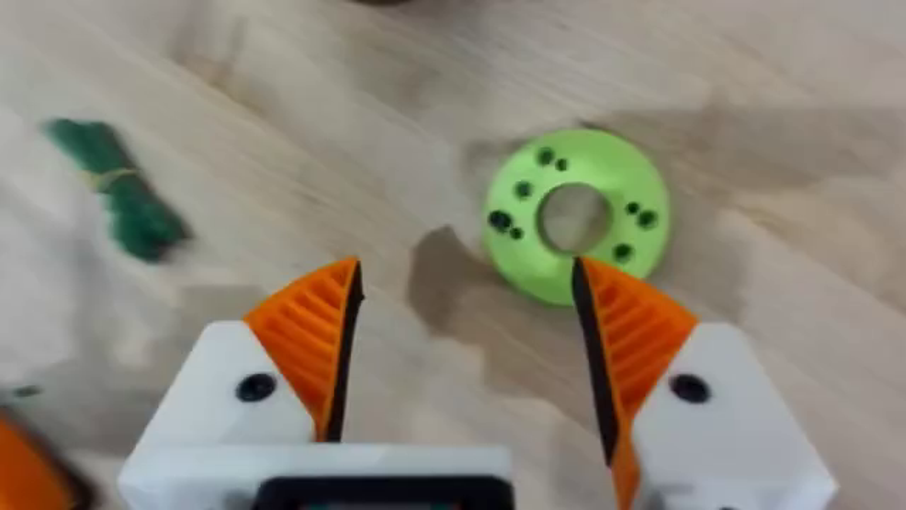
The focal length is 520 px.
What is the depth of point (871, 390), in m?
0.257
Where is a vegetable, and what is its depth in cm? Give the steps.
Position in the image: (122, 206)
Opposite edges: (64, 120), (166, 253)
Size in pixels = sqrt((166 - 64)**2 + (253 - 120)**2) = 168 px
Actual size ~ 9.8 cm
Distance = focal length * actual size / size in pixels = 520 * 9.8 / 168 = 30.3 cm
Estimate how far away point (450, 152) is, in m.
0.285
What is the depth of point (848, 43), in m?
0.237
